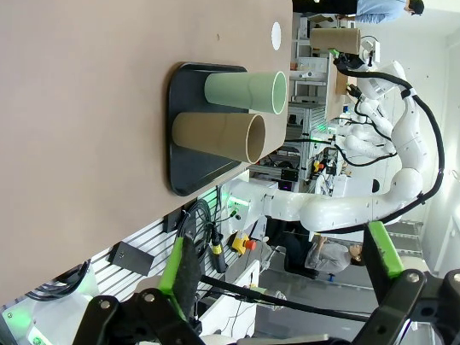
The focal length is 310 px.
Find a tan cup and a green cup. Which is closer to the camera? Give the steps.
Tan cup: pixel (230, 136), depth: about 50.1 cm
Green cup: pixel (260, 91), depth: about 58.1 cm
Compare the depths: 50.1 < 58.1
Closer: tan cup
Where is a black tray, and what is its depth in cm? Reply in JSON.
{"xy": [192, 170], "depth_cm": 64.2}
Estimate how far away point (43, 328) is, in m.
0.392
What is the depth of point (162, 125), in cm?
53.6
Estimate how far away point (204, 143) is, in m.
0.523
